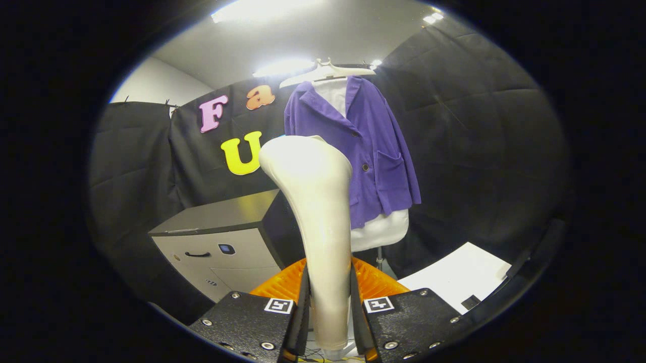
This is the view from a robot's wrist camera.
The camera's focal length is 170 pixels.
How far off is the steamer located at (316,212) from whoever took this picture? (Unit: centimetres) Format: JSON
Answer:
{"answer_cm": 12}
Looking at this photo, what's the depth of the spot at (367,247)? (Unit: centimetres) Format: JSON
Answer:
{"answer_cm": 59}
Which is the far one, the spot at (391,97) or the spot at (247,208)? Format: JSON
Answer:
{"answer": "spot at (391,97)"}
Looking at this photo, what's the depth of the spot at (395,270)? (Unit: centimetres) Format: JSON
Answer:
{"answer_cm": 110}
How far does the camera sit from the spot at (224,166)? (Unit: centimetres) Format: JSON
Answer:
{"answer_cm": 101}
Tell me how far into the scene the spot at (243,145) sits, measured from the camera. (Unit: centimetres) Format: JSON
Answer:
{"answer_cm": 102}
